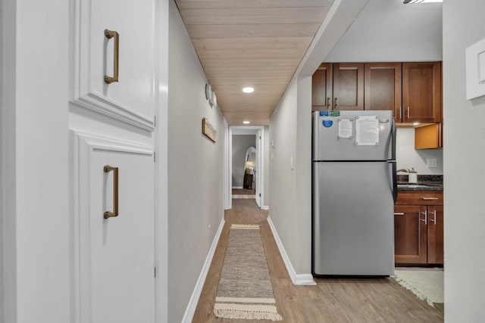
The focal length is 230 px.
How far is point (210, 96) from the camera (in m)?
2.625
